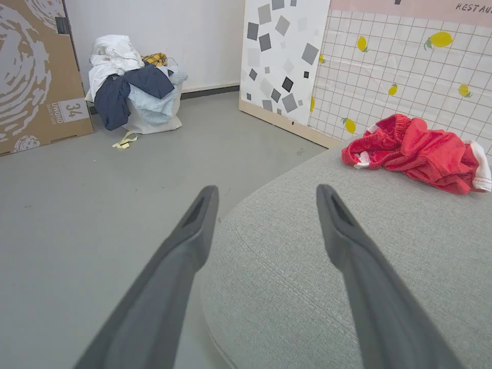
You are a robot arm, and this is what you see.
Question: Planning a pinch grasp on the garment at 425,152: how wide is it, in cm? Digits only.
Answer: 8.2

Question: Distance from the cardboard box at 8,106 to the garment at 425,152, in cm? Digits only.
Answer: 144.6

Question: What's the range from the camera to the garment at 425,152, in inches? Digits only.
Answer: 14.1

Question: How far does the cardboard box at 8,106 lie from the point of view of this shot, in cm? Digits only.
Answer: 99.2

